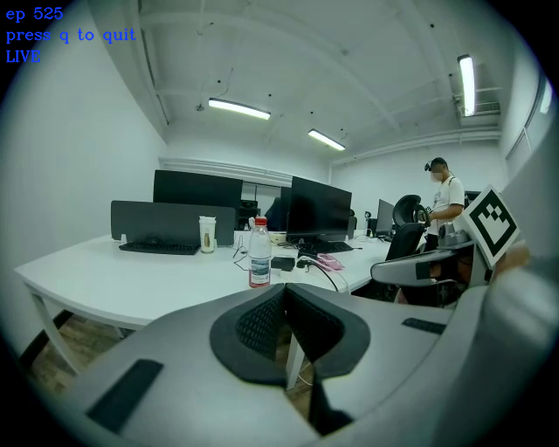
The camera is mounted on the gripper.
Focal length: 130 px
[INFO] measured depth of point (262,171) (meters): 3.4
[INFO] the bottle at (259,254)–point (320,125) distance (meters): 3.8
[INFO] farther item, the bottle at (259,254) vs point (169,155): point (169,155)
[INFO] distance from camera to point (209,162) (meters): 2.8
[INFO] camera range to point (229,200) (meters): 0.9
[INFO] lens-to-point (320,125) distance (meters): 2.9
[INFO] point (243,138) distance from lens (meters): 3.1
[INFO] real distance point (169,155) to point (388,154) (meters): 5.6
